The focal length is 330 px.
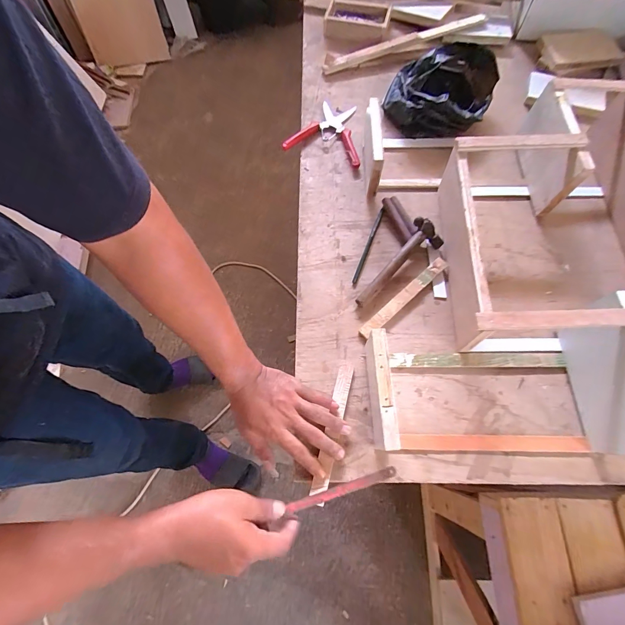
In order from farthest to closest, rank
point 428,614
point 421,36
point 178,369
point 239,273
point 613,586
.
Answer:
point 239,273, point 178,369, point 428,614, point 421,36, point 613,586

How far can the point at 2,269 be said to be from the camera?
0.440 m

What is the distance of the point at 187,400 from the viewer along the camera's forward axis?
1200 millimetres

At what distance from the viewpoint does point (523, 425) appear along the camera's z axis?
1.515 ft

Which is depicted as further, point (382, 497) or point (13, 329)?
point (382, 497)

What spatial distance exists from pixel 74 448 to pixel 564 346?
0.820 m

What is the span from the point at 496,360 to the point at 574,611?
1.311ft

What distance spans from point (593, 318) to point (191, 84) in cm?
194.4

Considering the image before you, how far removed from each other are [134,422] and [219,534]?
535mm

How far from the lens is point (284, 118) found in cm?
163.3

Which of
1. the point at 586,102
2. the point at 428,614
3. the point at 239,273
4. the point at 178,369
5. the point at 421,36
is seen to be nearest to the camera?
the point at 586,102

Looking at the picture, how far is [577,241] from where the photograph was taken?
554mm

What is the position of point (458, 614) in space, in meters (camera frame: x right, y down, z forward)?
(0.379, 0.783, 0.860)

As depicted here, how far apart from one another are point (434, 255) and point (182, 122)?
1685mm

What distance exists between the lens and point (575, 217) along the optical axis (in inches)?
22.59

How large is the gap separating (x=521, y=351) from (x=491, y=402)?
0.300 feet

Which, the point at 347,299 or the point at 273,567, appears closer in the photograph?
the point at 347,299

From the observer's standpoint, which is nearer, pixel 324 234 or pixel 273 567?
pixel 324 234

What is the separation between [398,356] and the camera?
500 millimetres

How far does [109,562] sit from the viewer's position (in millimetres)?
302

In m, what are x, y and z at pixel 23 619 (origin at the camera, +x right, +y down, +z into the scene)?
(-0.234, 0.249, 0.268)

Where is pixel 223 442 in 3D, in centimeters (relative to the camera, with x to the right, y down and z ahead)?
(-30.6, 44.7, 113.9)

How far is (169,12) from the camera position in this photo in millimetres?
1600
